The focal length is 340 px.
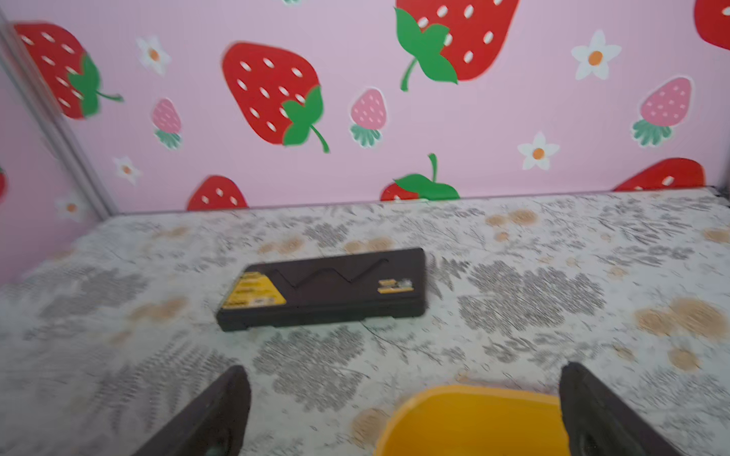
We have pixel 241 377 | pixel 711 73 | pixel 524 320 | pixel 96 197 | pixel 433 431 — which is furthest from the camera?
pixel 96 197

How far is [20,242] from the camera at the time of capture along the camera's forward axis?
0.732 meters

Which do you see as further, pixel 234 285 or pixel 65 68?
pixel 65 68

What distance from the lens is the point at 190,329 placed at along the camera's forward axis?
0.462 m

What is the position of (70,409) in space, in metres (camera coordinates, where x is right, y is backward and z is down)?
(-0.296, -0.409, 0.170)

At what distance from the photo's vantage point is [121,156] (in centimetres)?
77.5

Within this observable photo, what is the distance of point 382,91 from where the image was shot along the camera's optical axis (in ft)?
1.772

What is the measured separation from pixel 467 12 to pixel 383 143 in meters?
0.234

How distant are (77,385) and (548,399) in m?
0.483

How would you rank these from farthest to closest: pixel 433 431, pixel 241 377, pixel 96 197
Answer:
pixel 96 197
pixel 433 431
pixel 241 377

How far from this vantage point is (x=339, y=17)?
1.643ft

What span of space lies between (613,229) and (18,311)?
2.825 ft

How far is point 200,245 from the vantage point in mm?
631

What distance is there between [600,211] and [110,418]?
0.614 metres

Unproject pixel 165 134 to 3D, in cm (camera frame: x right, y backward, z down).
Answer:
(-38.9, -71.4, -17.8)

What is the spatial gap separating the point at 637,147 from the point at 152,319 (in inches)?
28.48

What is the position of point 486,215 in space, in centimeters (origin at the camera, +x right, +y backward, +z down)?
(18.8, -50.5, -1.9)

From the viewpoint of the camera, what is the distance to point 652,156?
465 mm

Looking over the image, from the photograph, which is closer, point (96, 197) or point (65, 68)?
point (65, 68)

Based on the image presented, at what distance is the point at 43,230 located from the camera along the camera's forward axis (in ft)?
2.512

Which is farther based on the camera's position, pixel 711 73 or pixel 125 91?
pixel 125 91

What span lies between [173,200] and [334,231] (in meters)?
0.438

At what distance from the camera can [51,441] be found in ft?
1.261
